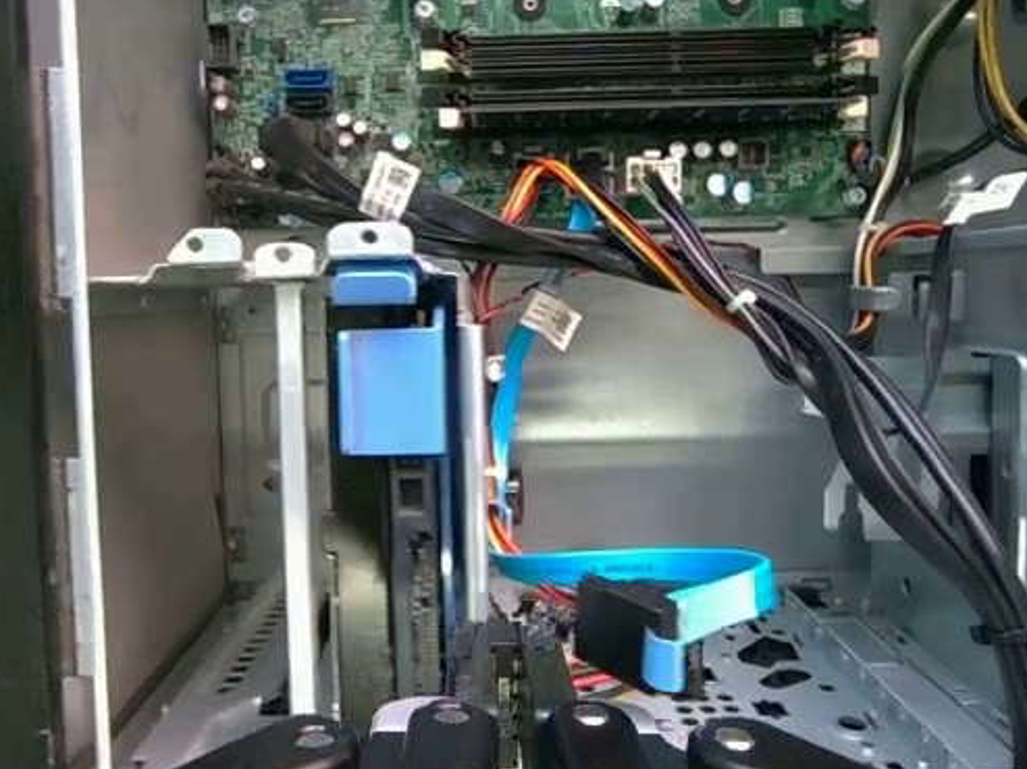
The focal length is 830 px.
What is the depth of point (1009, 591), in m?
0.195
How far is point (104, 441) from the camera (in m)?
0.218
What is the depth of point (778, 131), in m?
0.302
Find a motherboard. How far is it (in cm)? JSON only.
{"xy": [618, 3], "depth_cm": 30.0}
